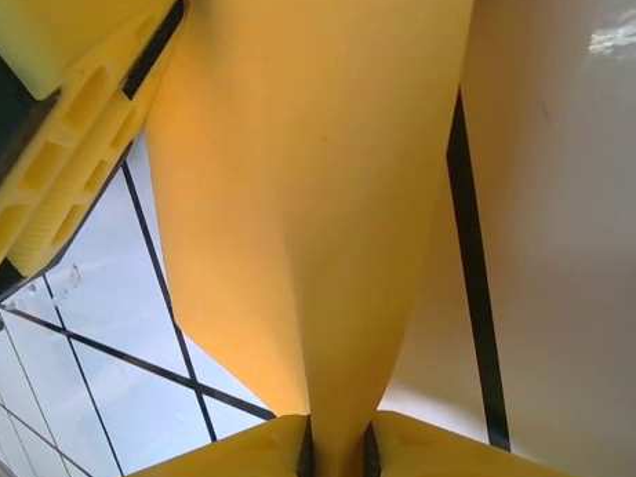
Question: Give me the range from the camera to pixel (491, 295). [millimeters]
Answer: 83

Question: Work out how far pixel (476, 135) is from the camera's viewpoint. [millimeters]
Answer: 75

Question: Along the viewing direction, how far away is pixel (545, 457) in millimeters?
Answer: 87

